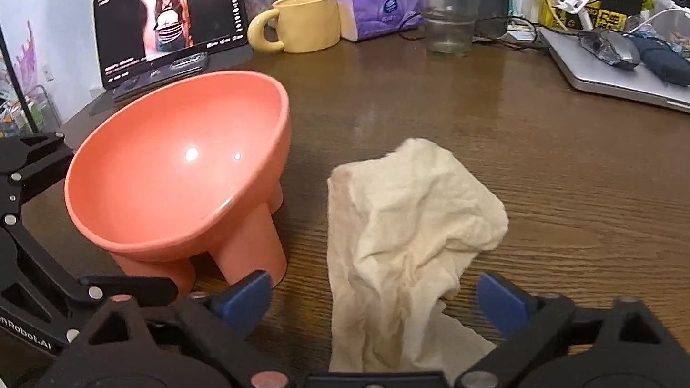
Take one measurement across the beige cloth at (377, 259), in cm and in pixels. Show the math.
True span ≈ 7.2 cm
Opposite edges: (327, 259), (471, 260)
Span in the image = √((471 − 327)² + (260 − 259)²) = 144 px
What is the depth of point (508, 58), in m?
0.42
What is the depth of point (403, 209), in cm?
14.6
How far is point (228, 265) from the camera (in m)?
0.17
